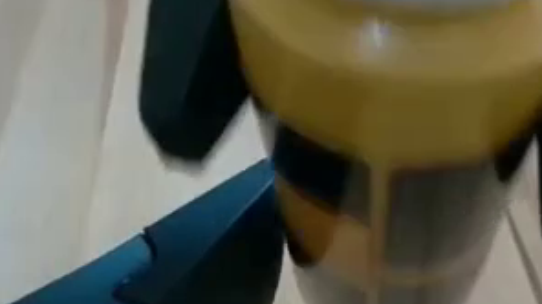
How far away does the spot at pixel (101, 303) sit from the point where this was shot?
Answer:
6.5 cm
Would the spot at pixel (110, 187) be more than 10 cm from the camera in this shot?
Answer:
Yes
Compute the depth of the spot at pixel (72, 196) in camera coordinates.
Answer:
28.0 cm
Depth to the spot at pixel (48, 136), please.
Answer:
30.3 cm
How far does the spot at pixel (423, 275) lie from the point of view of this shot?
Answer:
7.5 cm
I want to know how far the spot at pixel (423, 275) is from the spot at pixel (101, 303).
Answer:
3.7 cm
Verify: the spot at pixel (196, 264) has smaller depth from the camera than the spot at pixel (41, 209).
Answer:
Yes
distance from the spot at pixel (41, 209) to the spot at pixel (72, 196)?
Answer:
1.3 cm
